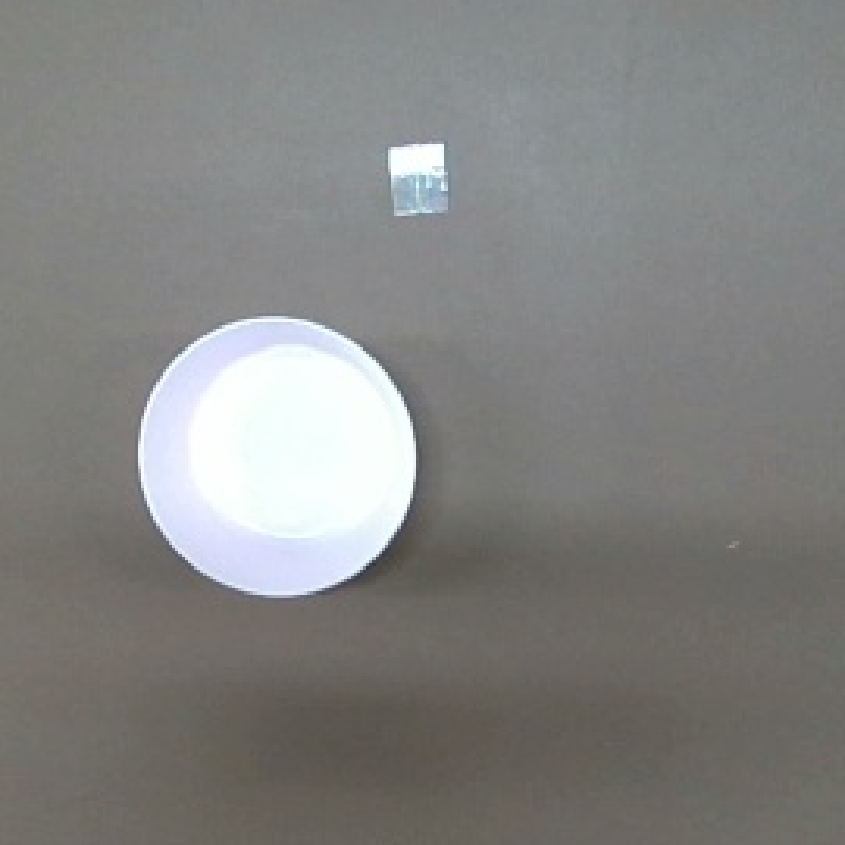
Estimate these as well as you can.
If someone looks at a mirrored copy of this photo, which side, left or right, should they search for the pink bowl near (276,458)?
right
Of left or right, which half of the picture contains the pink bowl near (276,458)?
left
